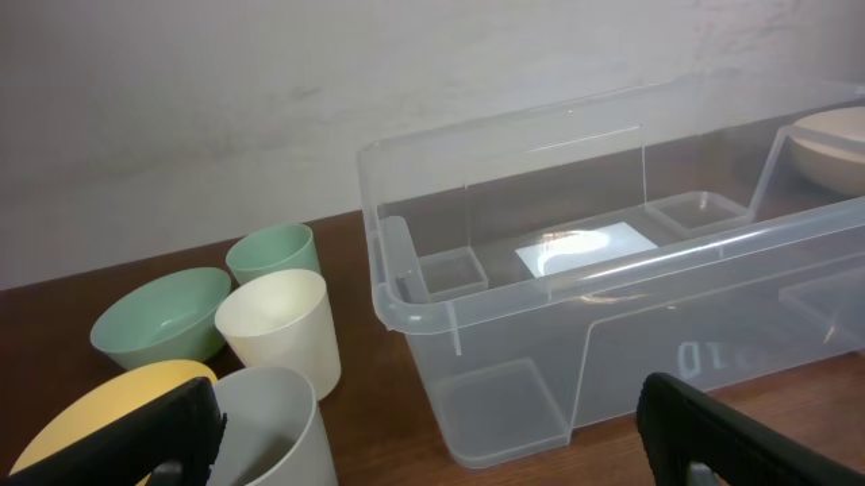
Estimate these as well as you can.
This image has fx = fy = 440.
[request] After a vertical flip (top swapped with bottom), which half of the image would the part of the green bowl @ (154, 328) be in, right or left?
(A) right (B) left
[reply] B
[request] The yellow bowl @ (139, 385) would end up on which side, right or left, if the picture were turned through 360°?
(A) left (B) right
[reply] A
